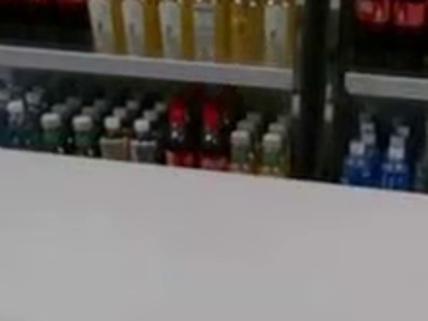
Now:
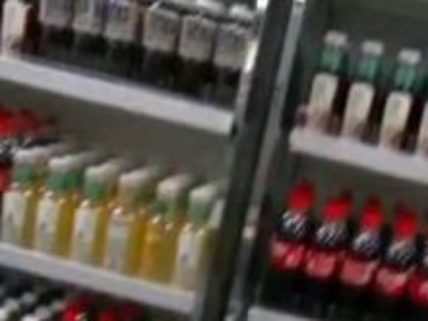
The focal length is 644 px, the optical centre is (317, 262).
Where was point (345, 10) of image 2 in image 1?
out of view
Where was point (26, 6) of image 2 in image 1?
out of view
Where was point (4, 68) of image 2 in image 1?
out of view
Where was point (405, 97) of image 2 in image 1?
out of view
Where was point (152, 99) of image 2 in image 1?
out of view
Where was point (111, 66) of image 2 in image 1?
out of view
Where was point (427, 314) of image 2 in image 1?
out of view
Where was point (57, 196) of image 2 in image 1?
out of view
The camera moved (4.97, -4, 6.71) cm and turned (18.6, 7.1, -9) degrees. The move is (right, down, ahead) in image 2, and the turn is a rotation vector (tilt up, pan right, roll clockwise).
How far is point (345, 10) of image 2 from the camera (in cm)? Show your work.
Same point in image 1: out of view, so can't triangulate
Estimated depth ≈ 135.9 cm
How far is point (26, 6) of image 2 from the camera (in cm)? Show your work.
Same point in image 1: out of view, so can't triangulate
Estimated depth ≈ 123.8 cm
